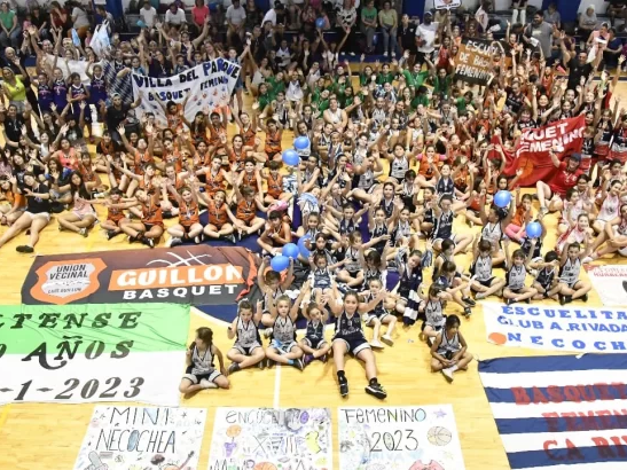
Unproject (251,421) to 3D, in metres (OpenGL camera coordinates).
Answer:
(-0.71, -2.13, -6.87)

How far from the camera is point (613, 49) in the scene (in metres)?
17.3

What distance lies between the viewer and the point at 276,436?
6.70 m

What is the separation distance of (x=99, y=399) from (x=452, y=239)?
574 cm

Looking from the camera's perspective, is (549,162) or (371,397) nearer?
(371,397)

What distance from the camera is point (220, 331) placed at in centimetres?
823

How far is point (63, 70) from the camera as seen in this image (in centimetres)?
1316

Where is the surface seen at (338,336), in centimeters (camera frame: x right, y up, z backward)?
(32, -129, -762)

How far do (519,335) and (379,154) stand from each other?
5369mm

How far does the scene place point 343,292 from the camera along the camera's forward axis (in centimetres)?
858

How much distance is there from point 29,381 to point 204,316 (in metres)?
2.30

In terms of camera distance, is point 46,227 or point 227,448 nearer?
point 227,448

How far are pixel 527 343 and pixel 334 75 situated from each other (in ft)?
27.0

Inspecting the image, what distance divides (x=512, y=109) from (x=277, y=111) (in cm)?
517

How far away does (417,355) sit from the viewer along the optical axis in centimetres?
783

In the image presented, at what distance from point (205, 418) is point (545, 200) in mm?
7189

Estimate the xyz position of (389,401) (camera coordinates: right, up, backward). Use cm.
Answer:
(91, -200, -716)

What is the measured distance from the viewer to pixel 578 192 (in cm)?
983

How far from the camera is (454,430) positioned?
676 cm

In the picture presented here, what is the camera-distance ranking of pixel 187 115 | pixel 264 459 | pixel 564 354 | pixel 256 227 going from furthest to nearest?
pixel 187 115 → pixel 256 227 → pixel 564 354 → pixel 264 459

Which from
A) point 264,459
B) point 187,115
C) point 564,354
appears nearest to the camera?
point 264,459

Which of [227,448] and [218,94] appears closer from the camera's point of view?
[227,448]

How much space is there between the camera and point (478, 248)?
28.4ft
